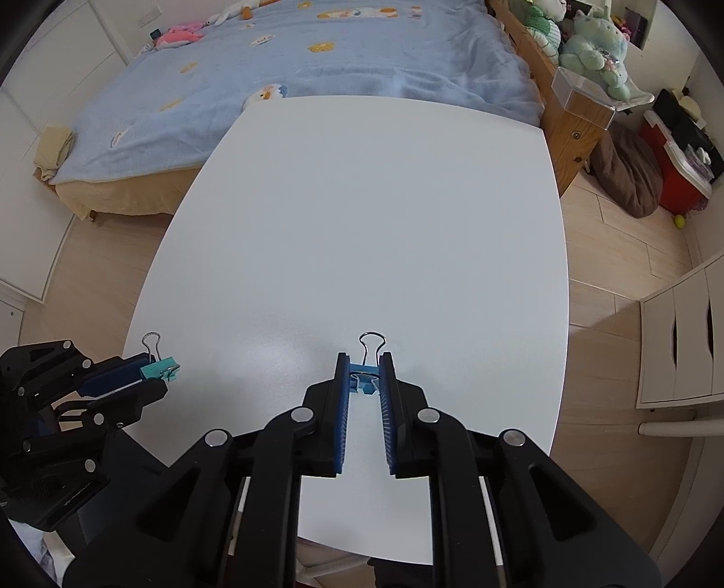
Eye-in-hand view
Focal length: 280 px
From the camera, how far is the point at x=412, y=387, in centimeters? Roughly 9.5 centimeters.
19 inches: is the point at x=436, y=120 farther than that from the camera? No.
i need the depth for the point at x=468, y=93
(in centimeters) Roughly 26.8 centimeters.
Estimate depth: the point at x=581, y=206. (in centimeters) Roughly 70.0 centimeters.
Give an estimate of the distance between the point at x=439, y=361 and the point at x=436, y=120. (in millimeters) Roughly 216 millimeters.
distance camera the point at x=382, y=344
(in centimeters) Roughly 16.4 centimeters.
